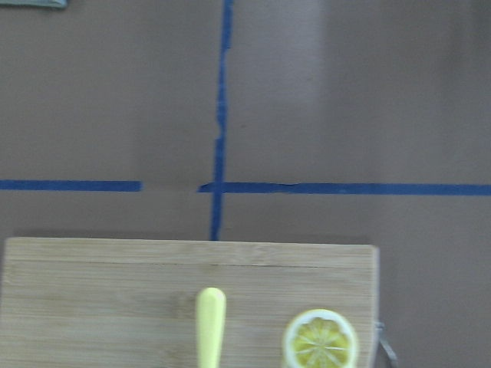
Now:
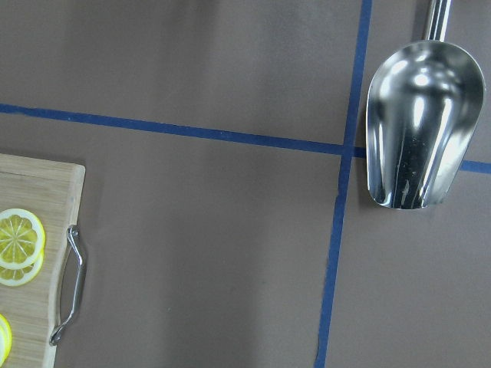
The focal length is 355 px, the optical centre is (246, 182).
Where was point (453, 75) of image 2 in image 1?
out of view
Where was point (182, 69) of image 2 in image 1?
[470, 120]
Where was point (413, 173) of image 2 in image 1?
out of view
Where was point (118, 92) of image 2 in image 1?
[396, 154]
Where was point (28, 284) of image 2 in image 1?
out of view
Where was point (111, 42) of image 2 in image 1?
[377, 97]
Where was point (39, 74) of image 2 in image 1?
[295, 143]
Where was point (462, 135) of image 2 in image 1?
out of view
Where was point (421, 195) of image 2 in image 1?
out of view
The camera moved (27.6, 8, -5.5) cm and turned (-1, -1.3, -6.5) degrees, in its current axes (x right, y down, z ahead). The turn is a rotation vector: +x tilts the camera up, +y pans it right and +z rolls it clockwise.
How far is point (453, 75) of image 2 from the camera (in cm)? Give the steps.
Match in image 1: out of view, so can't triangulate
Depth by eye ≈ 30.2 cm
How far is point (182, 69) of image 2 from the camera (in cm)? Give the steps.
Match in image 1: (470, 120)
Lens distortion: small
Corrected for the turn = (470, 120) rotated by (1, 1.3, 6.5) degrees = (488, 139)
Disparity in x = 488 - 182 = 306 px
Pixels from centre = 488 - 246 = 242 px
Depth = (focal length · move right - pixels from centre · move ahead) / disparity = (355 · 27.6 - 242 · (-5.5)) / 306 = (9798 - (-1331)) / 306 = 11129 / 306 = 36.4 cm
